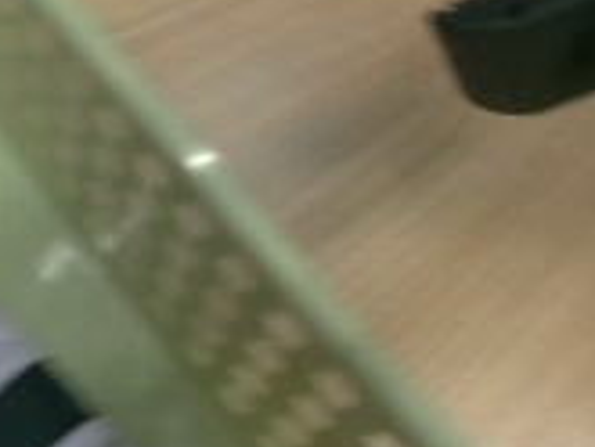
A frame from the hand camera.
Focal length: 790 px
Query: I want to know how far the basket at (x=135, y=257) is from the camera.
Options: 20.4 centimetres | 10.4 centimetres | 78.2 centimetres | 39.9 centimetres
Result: 20.4 centimetres
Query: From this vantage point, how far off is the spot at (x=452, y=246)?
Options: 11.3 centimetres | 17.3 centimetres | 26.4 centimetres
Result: 26.4 centimetres
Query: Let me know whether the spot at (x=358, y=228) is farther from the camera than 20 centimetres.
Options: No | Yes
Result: Yes
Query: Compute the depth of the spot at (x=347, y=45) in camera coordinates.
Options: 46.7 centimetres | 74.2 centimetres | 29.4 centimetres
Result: 29.4 centimetres
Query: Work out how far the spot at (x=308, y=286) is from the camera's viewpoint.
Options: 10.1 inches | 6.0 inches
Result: 6.0 inches
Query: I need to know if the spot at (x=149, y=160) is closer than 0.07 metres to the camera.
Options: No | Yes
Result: No
